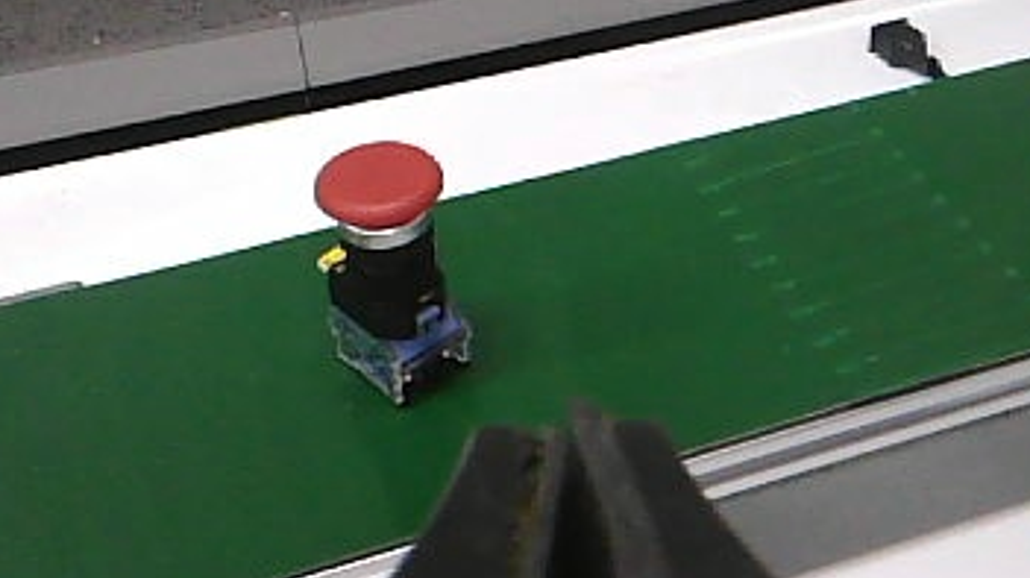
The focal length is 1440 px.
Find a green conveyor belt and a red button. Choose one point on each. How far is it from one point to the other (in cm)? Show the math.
Green conveyor belt: pixel (80, 462), depth ≈ 43.7 cm
Red button: pixel (382, 183), depth ≈ 41.7 cm
Difference in the image plane ≈ 12.5 cm
Depth difference = 43.7 − 41.7 = 2.0 cm
Straight-line distance = √(difference in the image plane² + depth difference²) = √(12.5² + 2.0²) = 12.7 cm
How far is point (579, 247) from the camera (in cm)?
50.8
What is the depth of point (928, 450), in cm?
46.1
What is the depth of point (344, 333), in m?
0.458
